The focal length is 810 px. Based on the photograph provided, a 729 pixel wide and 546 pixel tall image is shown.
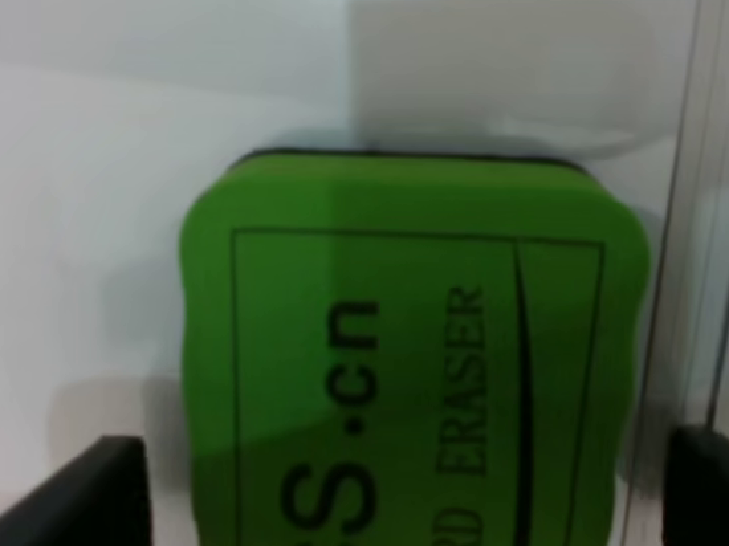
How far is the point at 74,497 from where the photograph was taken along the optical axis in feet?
0.32

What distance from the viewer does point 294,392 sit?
0.379 feet

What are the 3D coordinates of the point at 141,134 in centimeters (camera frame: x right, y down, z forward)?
(-3.4, -2.1, 12.5)

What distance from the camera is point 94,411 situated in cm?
14.3

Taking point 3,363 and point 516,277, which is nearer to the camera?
point 516,277

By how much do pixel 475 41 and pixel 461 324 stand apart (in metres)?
0.04

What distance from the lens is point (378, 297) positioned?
0.362 ft

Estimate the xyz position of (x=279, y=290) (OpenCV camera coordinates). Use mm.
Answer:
(-12, 2, 111)

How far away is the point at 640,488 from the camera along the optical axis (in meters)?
0.14

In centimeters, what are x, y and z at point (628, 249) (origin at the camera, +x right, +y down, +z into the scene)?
(3.5, -0.3, 10.7)

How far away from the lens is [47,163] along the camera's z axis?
0.418 feet

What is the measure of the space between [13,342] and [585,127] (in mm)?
100

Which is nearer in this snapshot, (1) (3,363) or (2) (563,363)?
(2) (563,363)

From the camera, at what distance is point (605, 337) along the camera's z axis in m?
0.11

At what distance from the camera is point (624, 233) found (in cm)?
10.6

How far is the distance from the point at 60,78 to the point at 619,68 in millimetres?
83

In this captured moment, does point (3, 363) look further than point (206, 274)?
Yes

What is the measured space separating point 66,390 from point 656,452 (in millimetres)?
102

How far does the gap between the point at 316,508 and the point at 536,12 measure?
0.08 m

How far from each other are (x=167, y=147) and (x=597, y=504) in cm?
8.4

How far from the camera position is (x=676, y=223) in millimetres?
127
